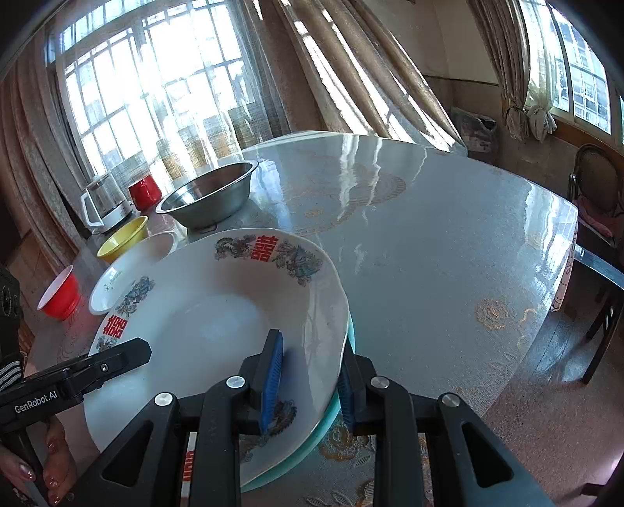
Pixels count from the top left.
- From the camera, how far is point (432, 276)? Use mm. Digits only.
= 165
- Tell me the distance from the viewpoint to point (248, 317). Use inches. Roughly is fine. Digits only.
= 6
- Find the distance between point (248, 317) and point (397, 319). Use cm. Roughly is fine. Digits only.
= 10
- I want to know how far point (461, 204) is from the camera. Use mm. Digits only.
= 230
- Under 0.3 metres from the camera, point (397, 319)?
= yes
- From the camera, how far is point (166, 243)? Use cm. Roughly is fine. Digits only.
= 28
